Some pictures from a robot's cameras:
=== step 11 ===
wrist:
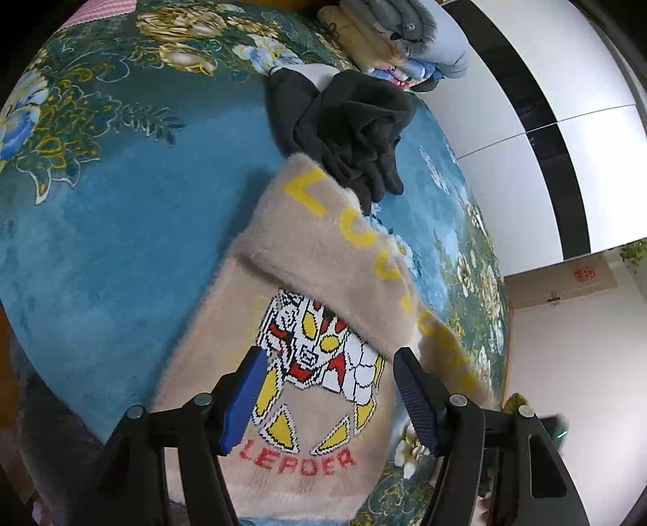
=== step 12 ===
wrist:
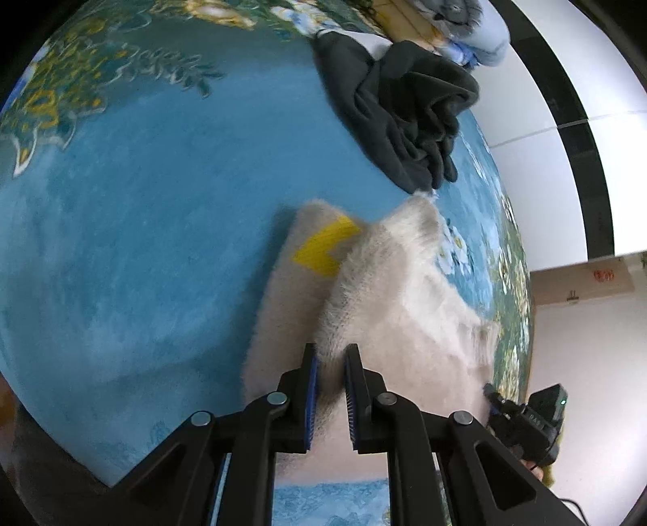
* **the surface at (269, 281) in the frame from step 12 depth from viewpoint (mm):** 163
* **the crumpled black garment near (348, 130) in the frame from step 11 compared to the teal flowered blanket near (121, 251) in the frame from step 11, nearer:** teal flowered blanket
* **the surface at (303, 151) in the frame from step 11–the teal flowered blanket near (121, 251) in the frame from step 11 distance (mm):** 276
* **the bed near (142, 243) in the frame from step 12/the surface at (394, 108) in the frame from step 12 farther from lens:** surface at (394, 108) in the frame from step 12
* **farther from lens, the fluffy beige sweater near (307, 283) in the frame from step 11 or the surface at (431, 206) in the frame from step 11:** surface at (431, 206) in the frame from step 11
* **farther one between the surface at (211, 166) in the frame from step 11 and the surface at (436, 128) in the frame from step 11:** surface at (436, 128) in the frame from step 11
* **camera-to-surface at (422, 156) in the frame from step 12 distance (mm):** 303
